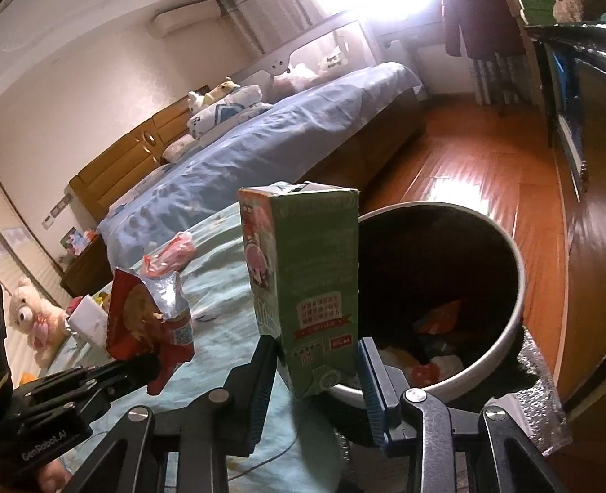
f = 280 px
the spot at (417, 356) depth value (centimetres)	29
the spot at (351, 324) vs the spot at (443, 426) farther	spot at (351, 324)
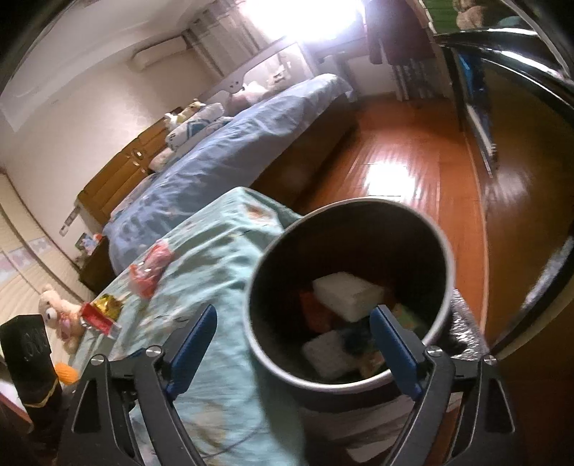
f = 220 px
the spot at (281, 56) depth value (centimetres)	133
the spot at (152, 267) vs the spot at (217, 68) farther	spot at (217, 68)
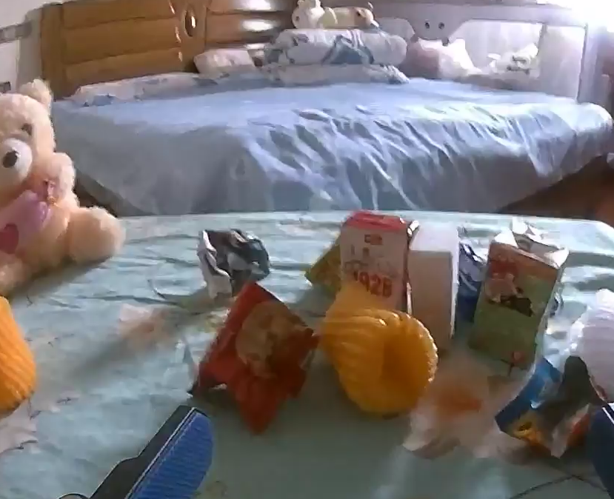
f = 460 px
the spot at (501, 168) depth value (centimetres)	98
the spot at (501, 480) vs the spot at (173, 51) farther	spot at (173, 51)
